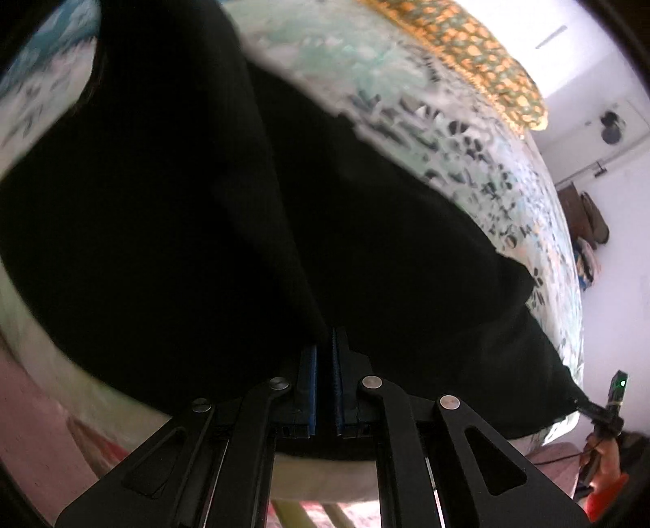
**Which is farther out, point <341, 349> or the black pants at <202, 223>?**
The black pants at <202, 223>.

**How far is point <131, 303> from me, looking through this camera, in centimetres?**
About 10.4 centimeters.

**From the camera, how far is the bed at <466, 134>, in centimetres?**
About 40.1 centimeters.

**Depth reading at point <514, 234>, in centimetres?**
About 35.5 centimeters.

**Give me the range from the camera to point <253, 170>. Measure in centimetres.**
About 12.7 centimeters.

